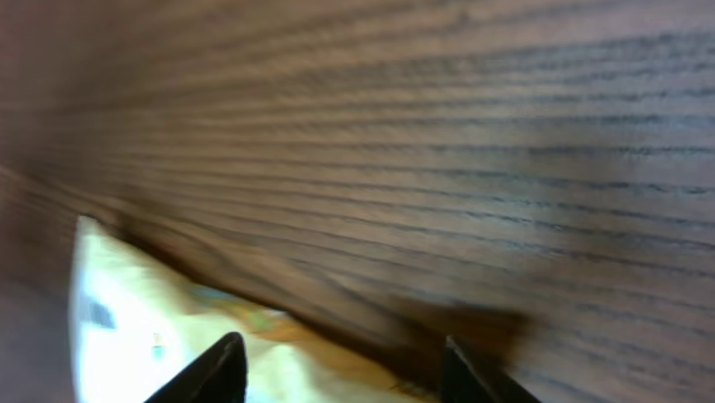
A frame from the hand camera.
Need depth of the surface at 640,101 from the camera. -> Roughly 0.121 m.
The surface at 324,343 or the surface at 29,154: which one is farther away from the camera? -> The surface at 29,154.
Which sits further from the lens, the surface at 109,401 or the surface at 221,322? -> The surface at 109,401.
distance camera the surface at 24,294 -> Roughly 0.278 m.
